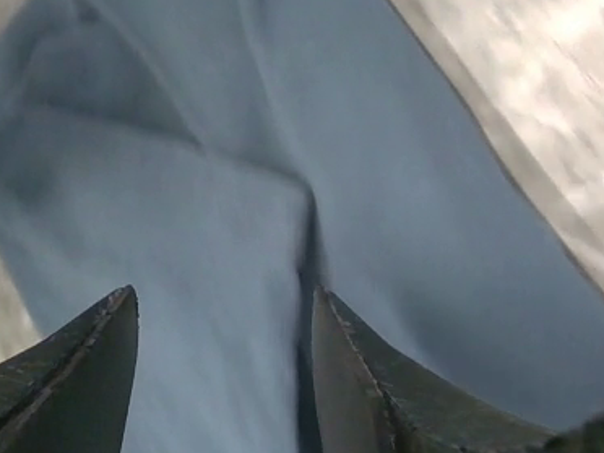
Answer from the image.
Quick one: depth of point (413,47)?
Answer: 19.7 centimetres
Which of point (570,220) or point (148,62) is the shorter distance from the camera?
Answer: point (570,220)
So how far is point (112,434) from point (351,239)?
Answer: 11.6 centimetres
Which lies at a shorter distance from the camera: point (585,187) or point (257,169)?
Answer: point (585,187)
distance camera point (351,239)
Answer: 21.7 centimetres
